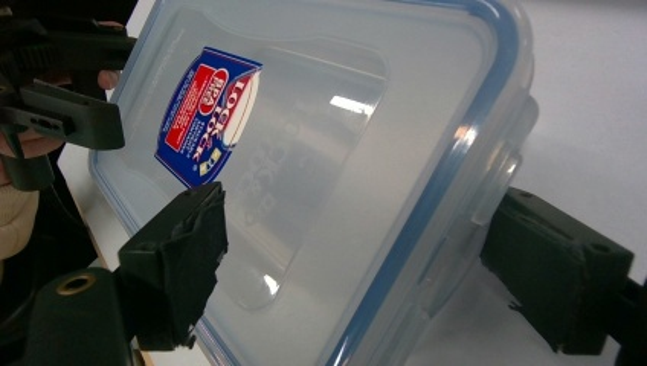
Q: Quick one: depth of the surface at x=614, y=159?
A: 4.3 inches.
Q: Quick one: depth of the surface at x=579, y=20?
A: 4.9 inches.
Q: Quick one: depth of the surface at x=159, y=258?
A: 2.6 inches.
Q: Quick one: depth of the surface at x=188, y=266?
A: 2.9 inches.
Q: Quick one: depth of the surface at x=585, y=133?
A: 4.5 inches.
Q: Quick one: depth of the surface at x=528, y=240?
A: 3.0 inches.
